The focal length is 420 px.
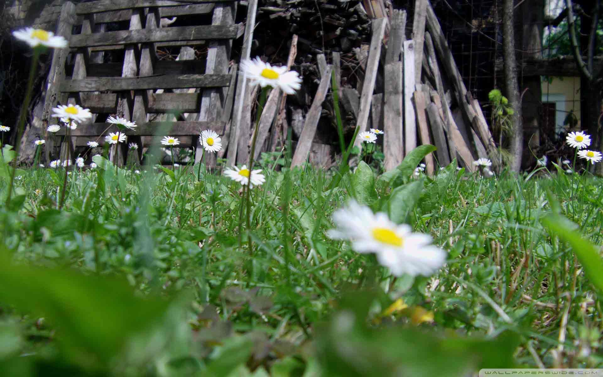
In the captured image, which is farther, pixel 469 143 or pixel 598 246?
pixel 469 143

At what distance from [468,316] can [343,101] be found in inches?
204

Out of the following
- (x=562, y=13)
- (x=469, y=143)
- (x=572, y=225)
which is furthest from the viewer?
(x=562, y=13)

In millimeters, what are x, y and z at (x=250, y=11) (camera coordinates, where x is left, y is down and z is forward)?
(603, -2104, 5020)

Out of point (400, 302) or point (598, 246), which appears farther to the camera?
point (598, 246)

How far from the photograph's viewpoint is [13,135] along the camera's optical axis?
632 cm

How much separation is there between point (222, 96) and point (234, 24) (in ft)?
2.74

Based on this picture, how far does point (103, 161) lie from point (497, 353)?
1.80 metres

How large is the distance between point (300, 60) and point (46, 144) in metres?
3.36

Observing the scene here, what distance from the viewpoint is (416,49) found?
5852 mm

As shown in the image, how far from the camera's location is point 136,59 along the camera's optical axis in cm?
515

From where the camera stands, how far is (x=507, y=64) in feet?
19.5

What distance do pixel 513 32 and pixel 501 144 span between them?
177cm

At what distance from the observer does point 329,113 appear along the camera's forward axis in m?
5.71

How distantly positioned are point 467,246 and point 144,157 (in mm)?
4571

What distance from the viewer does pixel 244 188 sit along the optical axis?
3.35 feet

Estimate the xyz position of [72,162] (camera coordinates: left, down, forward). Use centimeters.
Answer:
(225, -25, 415)

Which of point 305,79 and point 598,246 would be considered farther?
point 305,79

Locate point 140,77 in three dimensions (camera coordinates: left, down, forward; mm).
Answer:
(1883, -1296, 4930)

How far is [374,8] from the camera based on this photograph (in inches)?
231

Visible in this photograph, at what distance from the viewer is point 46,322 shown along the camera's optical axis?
68 cm

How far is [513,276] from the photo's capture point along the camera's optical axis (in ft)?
3.48

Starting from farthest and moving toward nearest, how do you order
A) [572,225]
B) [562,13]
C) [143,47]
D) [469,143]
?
[562,13] → [469,143] → [143,47] → [572,225]
